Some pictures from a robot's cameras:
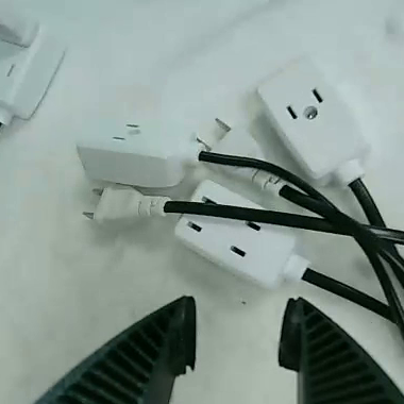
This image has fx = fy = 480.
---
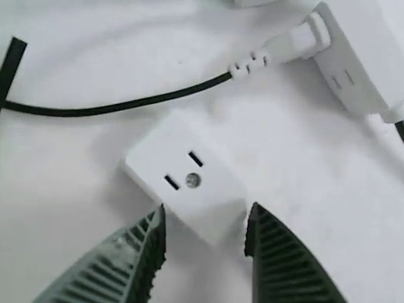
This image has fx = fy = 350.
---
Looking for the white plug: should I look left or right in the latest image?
right
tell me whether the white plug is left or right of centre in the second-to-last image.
right
